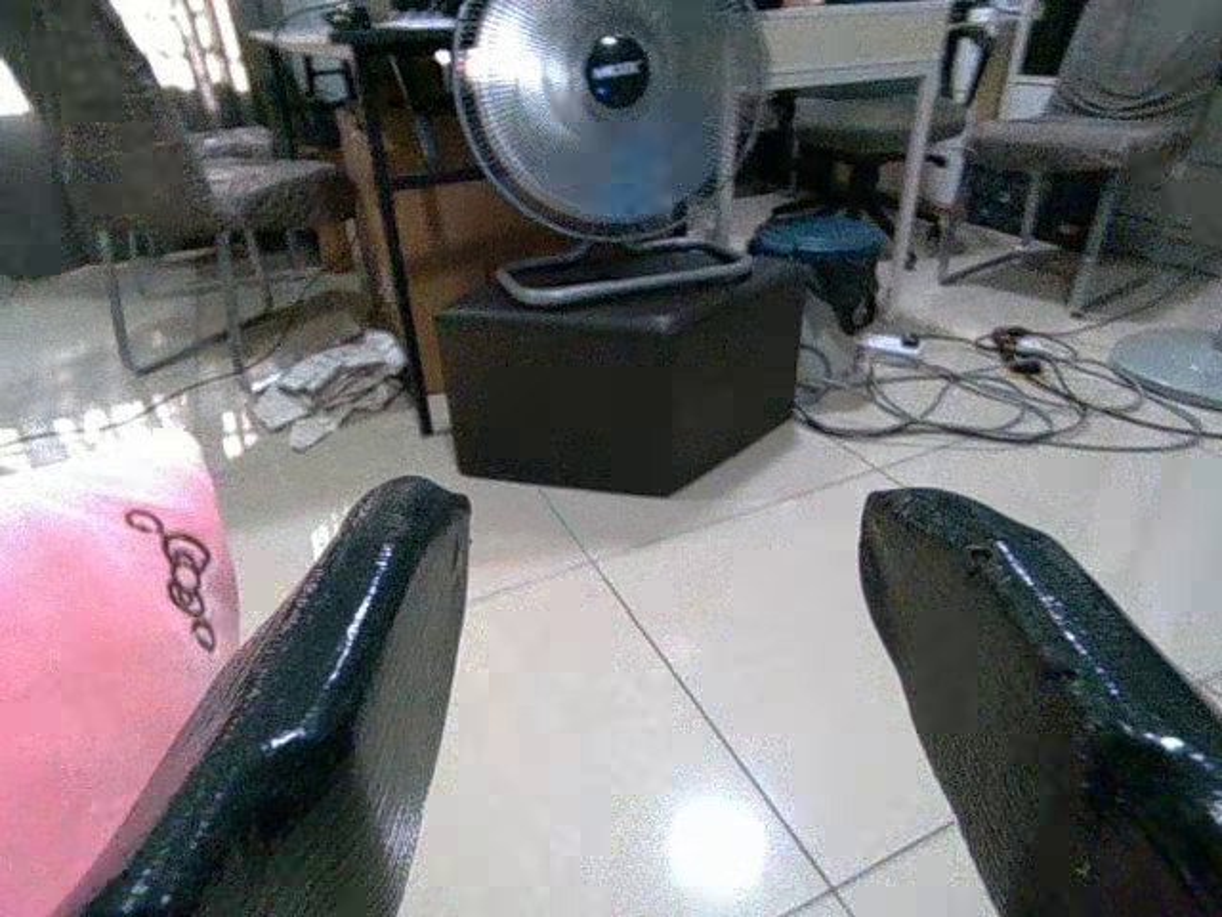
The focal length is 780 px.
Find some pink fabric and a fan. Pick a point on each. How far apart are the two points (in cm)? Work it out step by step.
Pink fabric: pixel (117, 583), depth ~ 27.8 cm
Fan: pixel (608, 113), depth ~ 106.2 cm
Offset across the image ~ 53.6 cm
Depth offset = 106.2 - 27.8 = 78.4 cm
Straight-line distance = sqrt(offset across the image**2 + depth offset**2) = sqrt(53.6**2 + 78.4**2) = 95.0 cm
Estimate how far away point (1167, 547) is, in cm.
102.4
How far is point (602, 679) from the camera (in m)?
0.897
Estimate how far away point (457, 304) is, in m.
1.139
